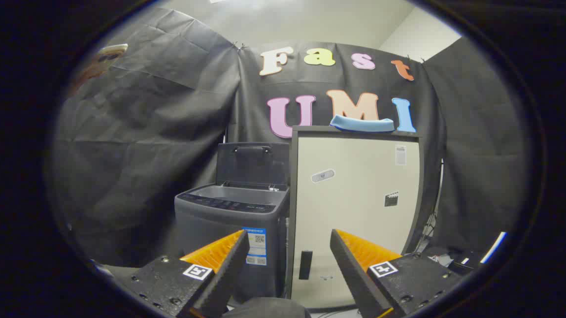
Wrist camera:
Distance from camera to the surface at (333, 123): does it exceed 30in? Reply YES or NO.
NO
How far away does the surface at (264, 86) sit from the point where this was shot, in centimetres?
It's roughly 99.1cm from the lens.
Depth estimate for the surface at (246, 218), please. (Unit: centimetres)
Roughly 38.5cm.
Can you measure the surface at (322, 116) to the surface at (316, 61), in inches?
The distance is about 20.4in.
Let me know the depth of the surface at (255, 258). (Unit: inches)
Approximately 14.6in.
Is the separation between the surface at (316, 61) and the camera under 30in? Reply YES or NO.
NO
